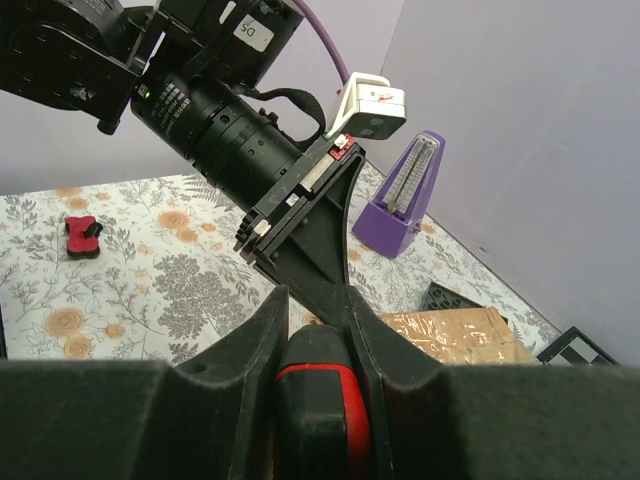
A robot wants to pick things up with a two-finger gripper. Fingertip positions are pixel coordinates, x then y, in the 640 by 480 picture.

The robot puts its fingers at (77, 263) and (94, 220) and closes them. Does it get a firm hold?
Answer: Yes

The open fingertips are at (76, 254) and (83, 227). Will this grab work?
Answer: No

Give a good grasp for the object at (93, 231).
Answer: [[59, 242], [105, 239]]

